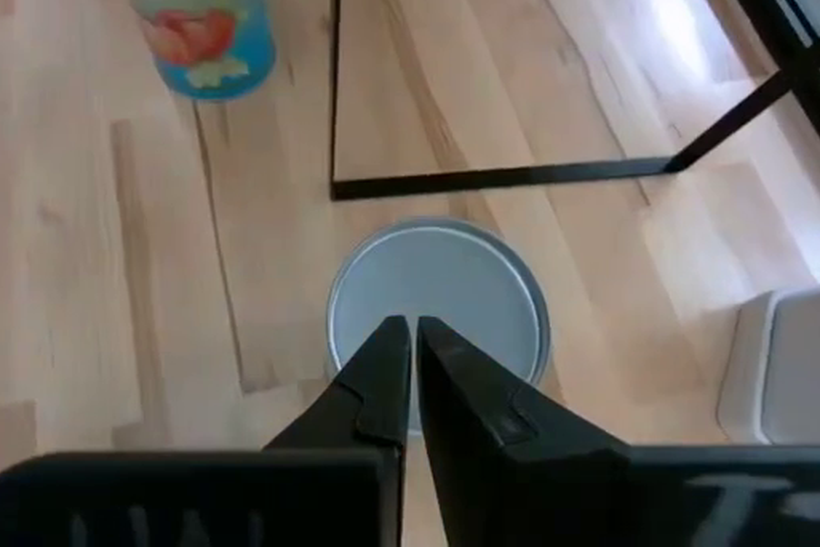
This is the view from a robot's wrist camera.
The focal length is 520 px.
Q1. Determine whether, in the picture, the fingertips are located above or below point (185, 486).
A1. Above.

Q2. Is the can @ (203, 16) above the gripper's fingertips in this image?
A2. Yes.

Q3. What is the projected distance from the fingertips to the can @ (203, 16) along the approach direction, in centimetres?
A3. 15.1 centimetres.

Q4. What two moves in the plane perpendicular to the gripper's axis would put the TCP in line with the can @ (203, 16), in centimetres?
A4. 8.4 centimetres to the left and 7.5 centimetres up.

